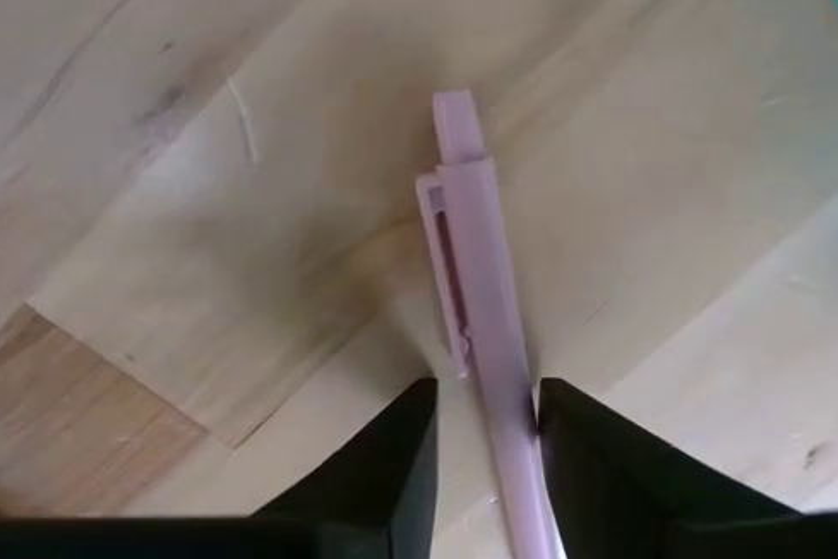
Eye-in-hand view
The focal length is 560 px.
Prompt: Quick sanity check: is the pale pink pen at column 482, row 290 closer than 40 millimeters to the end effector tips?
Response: yes

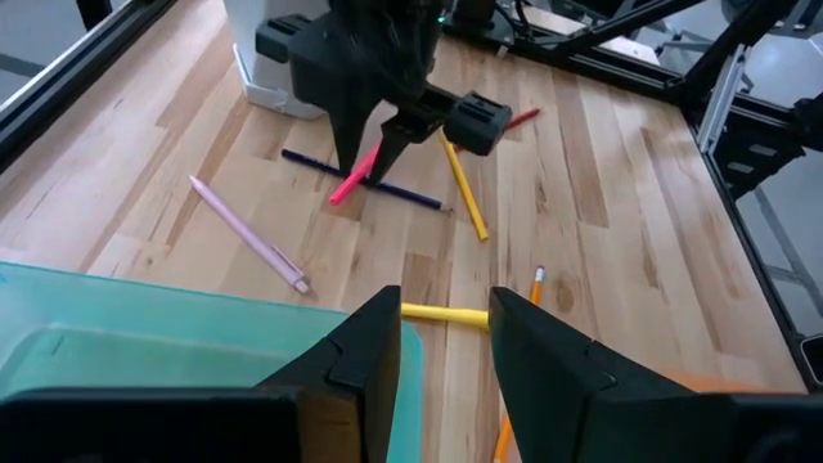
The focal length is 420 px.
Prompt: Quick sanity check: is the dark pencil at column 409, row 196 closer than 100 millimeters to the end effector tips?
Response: no

